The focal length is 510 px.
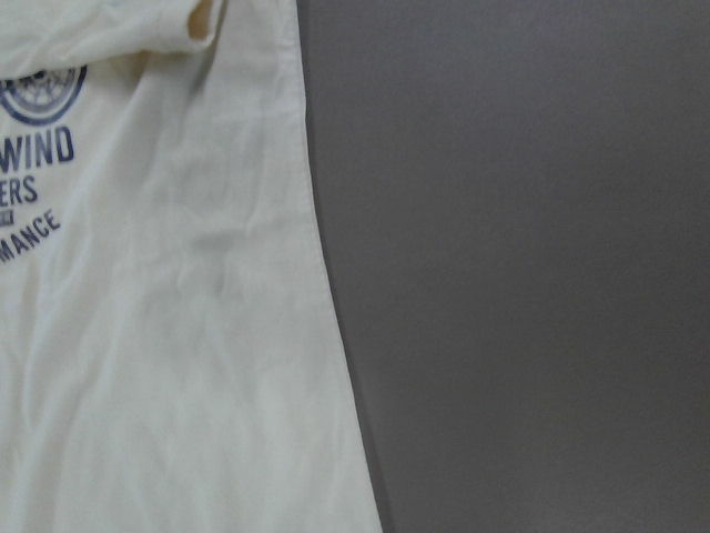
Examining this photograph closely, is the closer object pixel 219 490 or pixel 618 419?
pixel 618 419

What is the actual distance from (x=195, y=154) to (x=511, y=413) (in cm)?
17.5

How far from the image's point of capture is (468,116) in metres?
0.210

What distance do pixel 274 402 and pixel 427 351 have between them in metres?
0.070

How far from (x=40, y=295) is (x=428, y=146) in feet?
0.632

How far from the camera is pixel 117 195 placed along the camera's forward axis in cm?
23.4

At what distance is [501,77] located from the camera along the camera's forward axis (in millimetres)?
208

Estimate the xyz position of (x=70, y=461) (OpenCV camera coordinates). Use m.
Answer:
(-0.134, 0.092, 0.240)

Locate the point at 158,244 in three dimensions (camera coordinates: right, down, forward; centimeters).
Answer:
(-9.0, -0.9, 23.2)

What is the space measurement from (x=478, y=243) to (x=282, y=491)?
136 millimetres

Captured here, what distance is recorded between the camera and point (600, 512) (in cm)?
20.3

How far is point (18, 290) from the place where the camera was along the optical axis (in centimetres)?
24.4

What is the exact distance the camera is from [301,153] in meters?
0.221

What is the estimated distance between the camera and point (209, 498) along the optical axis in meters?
0.229

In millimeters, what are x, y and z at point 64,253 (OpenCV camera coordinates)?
(-136, -5, 240)

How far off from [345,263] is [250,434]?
0.282ft

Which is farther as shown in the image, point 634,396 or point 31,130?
point 31,130

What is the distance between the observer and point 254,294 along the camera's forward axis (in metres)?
0.224

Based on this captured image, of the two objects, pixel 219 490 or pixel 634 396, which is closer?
pixel 634 396

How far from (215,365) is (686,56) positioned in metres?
0.229

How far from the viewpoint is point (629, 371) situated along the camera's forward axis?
0.661ft
